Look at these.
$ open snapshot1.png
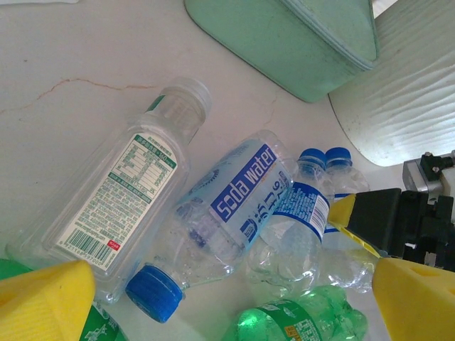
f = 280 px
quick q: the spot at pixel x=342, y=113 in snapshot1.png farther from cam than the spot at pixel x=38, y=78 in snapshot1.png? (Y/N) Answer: Y
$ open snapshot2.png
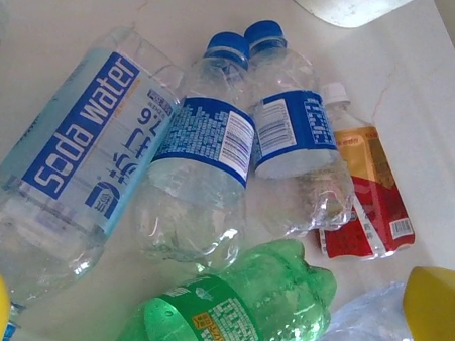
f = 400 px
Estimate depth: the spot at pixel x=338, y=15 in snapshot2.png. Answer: It's 38.8 centimetres away.
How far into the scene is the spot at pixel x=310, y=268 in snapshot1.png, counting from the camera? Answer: About 21.3 centimetres.
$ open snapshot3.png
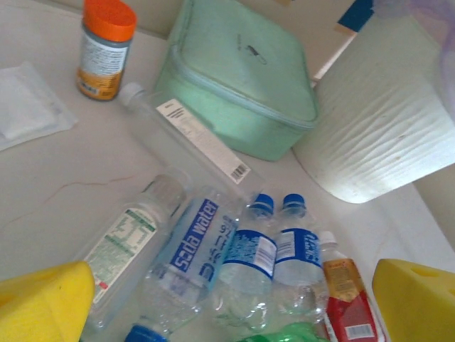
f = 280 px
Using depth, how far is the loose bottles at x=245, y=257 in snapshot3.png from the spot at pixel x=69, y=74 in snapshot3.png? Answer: That's roughly 30.8 centimetres.
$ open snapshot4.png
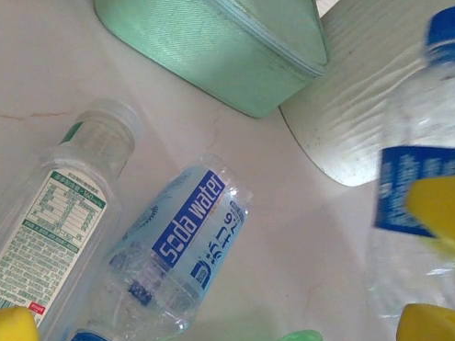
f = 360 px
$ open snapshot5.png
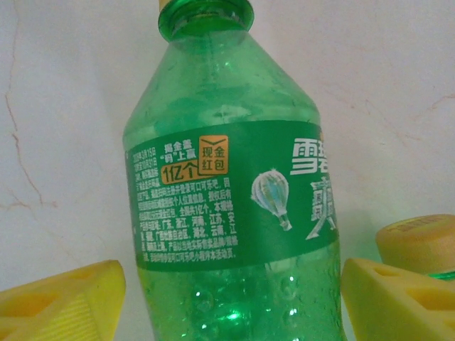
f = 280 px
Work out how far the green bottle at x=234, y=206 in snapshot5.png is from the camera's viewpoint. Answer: Maybe 6.2 centimetres.
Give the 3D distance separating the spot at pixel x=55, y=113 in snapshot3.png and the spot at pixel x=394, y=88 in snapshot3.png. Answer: Best guess: 39.6 centimetres.
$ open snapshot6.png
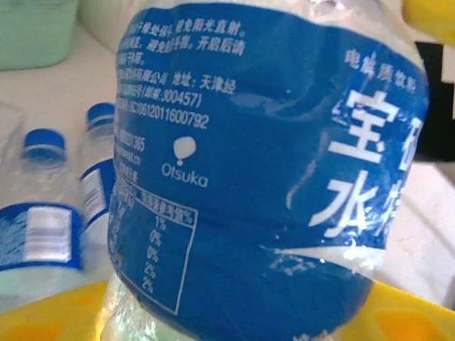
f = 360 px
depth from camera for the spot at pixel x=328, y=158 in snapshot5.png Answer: Roughly 12.9 centimetres.
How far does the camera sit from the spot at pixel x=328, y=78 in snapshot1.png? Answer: Around 33.1 centimetres.
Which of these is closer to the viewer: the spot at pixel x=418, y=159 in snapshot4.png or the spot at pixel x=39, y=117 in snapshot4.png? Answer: The spot at pixel x=418, y=159 in snapshot4.png is the nearer one.
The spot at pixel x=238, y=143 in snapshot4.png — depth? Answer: Depth: 37.5 centimetres.
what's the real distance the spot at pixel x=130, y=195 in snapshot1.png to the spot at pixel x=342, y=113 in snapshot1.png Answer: Approximately 35.3 centimetres.
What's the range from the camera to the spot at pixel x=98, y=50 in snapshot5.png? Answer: Estimated at 12.2 centimetres.
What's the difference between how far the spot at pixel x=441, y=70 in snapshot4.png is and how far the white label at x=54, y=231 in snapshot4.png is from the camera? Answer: Around 2.8 centimetres deeper.
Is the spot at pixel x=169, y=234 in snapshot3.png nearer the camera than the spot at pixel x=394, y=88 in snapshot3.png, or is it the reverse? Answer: The spot at pixel x=169, y=234 in snapshot3.png is nearer the lens.
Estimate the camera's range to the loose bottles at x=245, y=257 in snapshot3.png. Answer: The loose bottles at x=245, y=257 in snapshot3.png sits about 26.9 centimetres away.
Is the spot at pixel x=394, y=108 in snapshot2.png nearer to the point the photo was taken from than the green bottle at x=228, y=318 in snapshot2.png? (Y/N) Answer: N
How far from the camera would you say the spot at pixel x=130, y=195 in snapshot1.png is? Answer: Maybe 14.7 centimetres.
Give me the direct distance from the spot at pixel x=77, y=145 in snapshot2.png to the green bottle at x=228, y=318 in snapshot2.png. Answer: 10.4 centimetres or so.
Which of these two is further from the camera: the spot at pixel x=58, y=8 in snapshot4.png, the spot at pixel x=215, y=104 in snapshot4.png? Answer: the spot at pixel x=215, y=104 in snapshot4.png
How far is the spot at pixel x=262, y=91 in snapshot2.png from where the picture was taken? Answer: That's 26.0 centimetres.
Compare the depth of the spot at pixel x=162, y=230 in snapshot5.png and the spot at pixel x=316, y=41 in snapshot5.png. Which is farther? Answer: The spot at pixel x=316, y=41 in snapshot5.png, by depth.
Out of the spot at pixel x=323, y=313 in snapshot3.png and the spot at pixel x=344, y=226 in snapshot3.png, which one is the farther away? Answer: Probably the spot at pixel x=344, y=226 in snapshot3.png.
